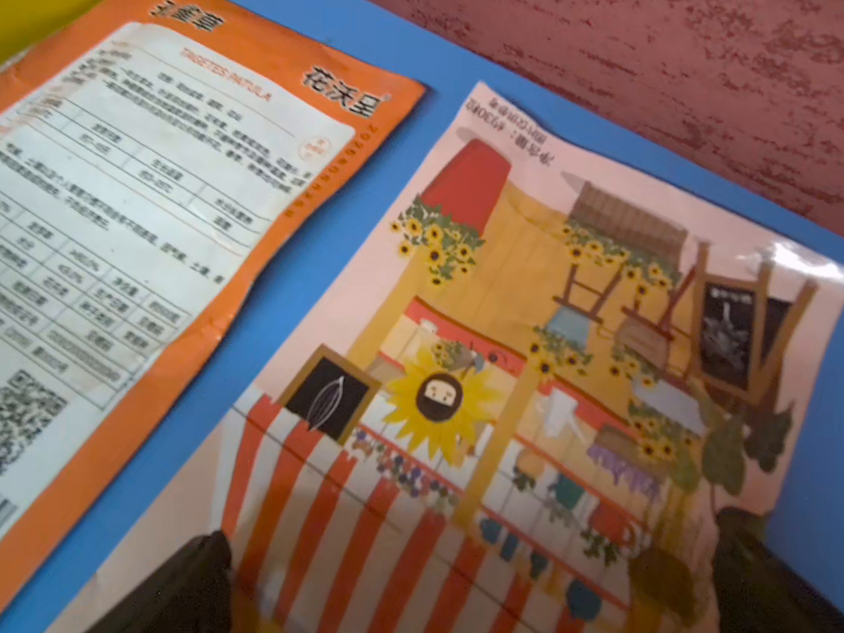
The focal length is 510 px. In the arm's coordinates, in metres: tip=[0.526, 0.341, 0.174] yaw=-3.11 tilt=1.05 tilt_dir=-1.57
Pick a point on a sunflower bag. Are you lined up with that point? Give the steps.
Sunflower bag: at (536, 388)
Where the gripper would land, going straight down: (463, 570)
Offset right in the image ≈ 0.016 m
Offset up in the image ≈ 0.036 m
Image right, in the arm's axes = (cos(yaw), sin(yaw)) = (cos(-3.11), sin(-3.11)) = (-1.000, -0.032)
Image up, in the arm's axes = (-sin(yaw), cos(yaw)) = (0.032, -1.000)
Move = offset right · image right + offset up · image up = 0.016 · (-1.000, -0.032) + 0.036 · (0.032, -1.000) = (-0.015, -0.037) m
Target = tip + move = (0.526, 0.341) + (-0.015, -0.037) = (0.511, 0.304) m
Length of the move = √((-0.015)² + (-0.037)²) = 0.040 m
Lined up (within 0.02 m)? 0.040 ≥ 0.02, so no
